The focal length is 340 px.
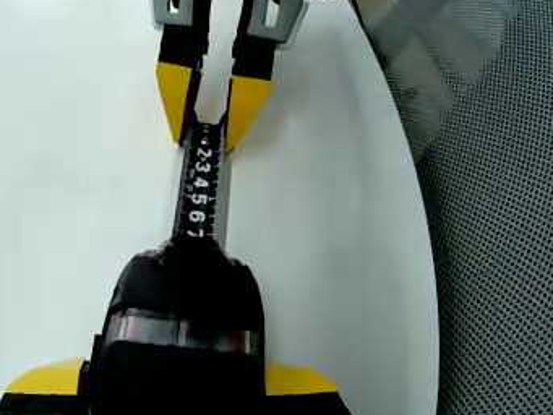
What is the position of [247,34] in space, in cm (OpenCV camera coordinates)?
(-1.1, -9.0, 16.5)

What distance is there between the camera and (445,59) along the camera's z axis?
0.890ft

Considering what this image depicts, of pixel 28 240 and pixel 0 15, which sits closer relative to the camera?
pixel 28 240

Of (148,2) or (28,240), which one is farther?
(148,2)

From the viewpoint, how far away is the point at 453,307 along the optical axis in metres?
0.208

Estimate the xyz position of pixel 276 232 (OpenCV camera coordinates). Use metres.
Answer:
(0.000, 0.014, 0.190)

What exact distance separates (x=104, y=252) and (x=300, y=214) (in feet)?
0.362

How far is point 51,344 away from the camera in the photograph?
0.131 meters

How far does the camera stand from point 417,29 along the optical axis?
0.300 metres

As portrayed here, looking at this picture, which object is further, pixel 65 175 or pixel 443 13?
pixel 443 13

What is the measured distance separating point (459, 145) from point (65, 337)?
295 mm

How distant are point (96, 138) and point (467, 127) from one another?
275 mm

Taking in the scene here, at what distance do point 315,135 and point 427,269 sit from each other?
0.116 meters

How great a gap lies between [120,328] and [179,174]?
133mm

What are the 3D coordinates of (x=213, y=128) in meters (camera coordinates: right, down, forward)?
(-0.037, -0.048, 0.203)

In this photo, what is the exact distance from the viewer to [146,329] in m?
0.072

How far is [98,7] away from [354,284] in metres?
0.332

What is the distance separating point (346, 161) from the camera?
0.747 ft

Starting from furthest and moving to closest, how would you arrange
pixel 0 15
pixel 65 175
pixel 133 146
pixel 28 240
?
1. pixel 0 15
2. pixel 133 146
3. pixel 65 175
4. pixel 28 240

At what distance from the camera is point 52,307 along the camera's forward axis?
13.9 centimetres

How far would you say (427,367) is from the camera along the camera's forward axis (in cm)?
17.3

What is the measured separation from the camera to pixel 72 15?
0.836 ft

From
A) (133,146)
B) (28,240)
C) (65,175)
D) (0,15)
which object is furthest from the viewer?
(0,15)
